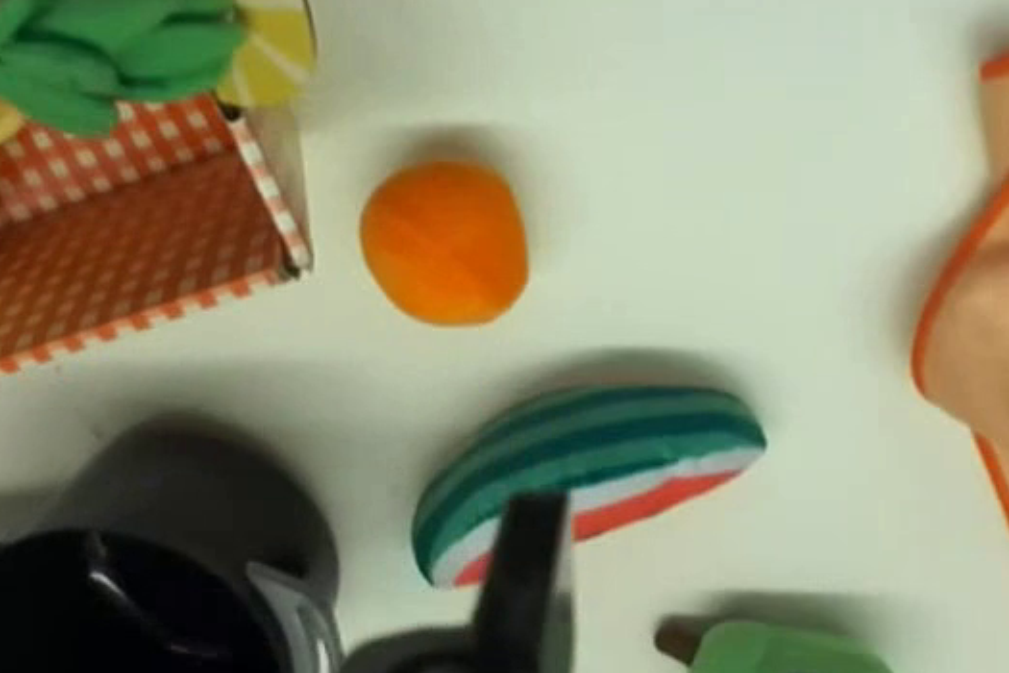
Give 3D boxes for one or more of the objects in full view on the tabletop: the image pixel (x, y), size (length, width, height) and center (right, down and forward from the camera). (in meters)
orange fruit toy: [444, 243]; [0.052, 0.047, 0.045]; [-0.019, -0.035, 0.473] m

